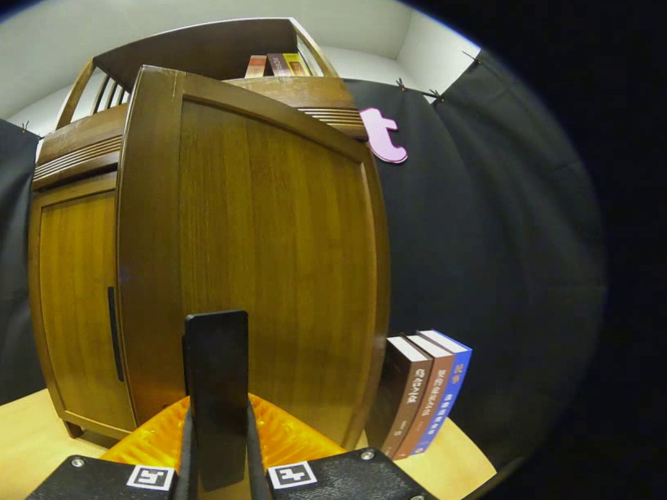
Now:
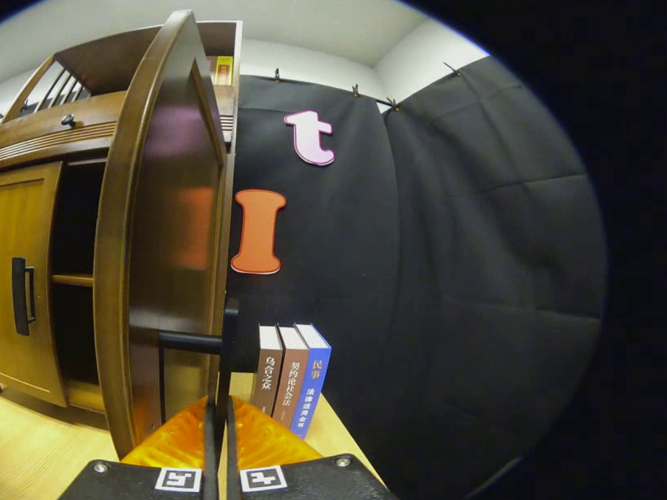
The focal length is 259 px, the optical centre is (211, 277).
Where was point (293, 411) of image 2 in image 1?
[430, 420]
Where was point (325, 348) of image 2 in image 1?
[465, 351]
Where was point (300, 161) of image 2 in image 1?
[378, 160]
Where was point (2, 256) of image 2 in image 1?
[87, 281]
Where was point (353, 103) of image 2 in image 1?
[403, 97]
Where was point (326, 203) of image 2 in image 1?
[412, 202]
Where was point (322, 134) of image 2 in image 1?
[389, 131]
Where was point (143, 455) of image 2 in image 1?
on the gripper
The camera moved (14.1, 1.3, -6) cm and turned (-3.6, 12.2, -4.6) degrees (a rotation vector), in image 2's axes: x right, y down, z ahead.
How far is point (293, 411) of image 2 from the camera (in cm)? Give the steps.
Same point in image 1: (430, 420)
Lens distortion: too large to triangulate
Estimated depth ≈ 40.7 cm
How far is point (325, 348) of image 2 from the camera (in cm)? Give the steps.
Same point in image 1: (465, 351)
Lens distortion: too large to triangulate
Estimated depth ≈ 38.7 cm
